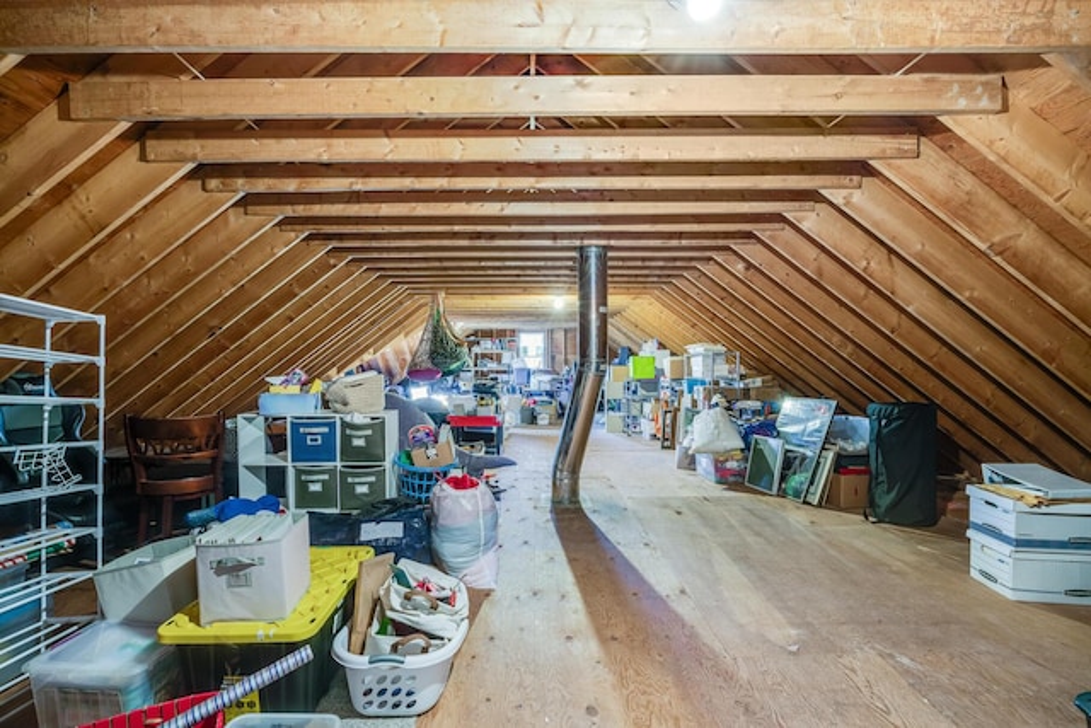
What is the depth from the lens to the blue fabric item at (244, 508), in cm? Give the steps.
Edge pixels: (215, 512), (280, 501)
Real size across the line of sight ≈ 29.7 cm
Size in the image = √((280 - 215)² + (512 - 501)²) = 66 px
Focal length ≈ 510 px
Depth = focal length × real size / size in the image = 510 × 29.7 / 66 = 229.5 cm
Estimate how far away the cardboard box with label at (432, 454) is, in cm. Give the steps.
Edge pixels: (411, 460), (454, 451)
Real size across the line of sight ≈ 28.3 cm
Size in the image = √((454 - 411)² + (460 - 451)²) = 44 px
Depth = focal length × real size / size in the image = 510 × 28.3 / 44 = 328.0 cm
